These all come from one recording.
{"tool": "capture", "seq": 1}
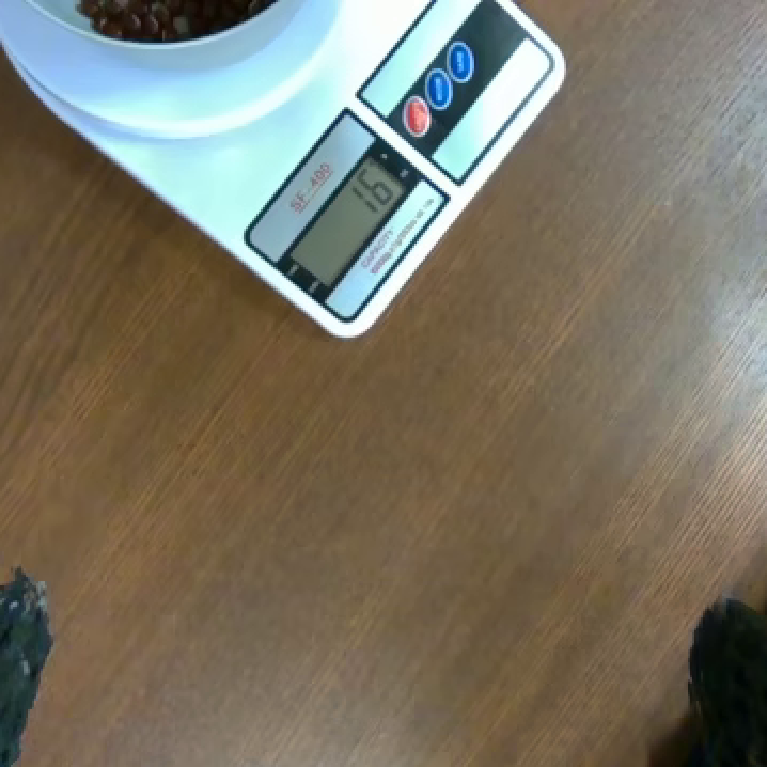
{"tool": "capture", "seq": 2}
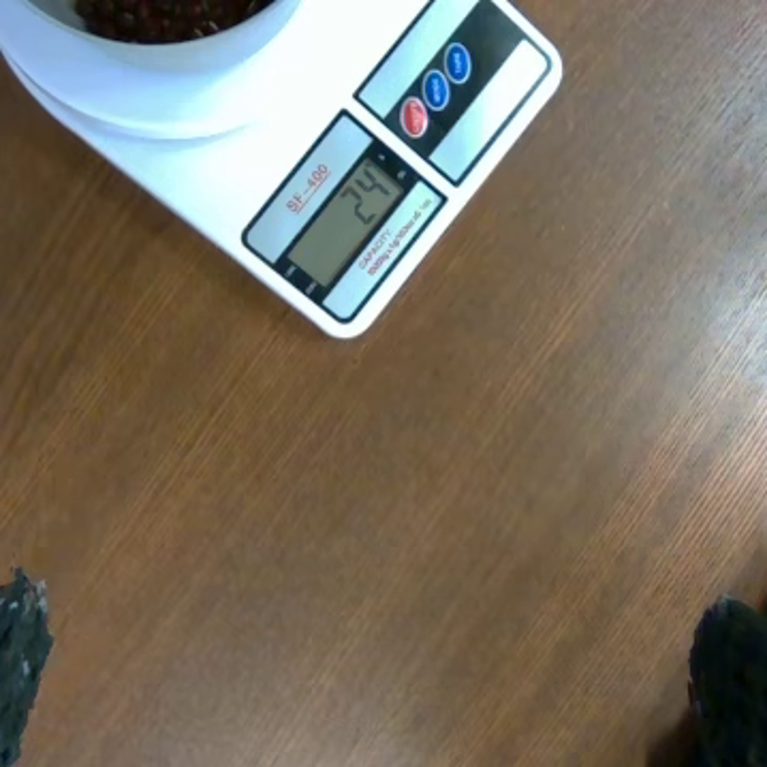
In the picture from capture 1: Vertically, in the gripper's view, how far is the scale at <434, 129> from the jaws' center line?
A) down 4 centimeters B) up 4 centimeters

B

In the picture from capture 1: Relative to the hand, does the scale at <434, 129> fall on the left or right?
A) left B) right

B

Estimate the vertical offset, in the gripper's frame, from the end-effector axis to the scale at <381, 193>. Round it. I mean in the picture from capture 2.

up 2 centimeters

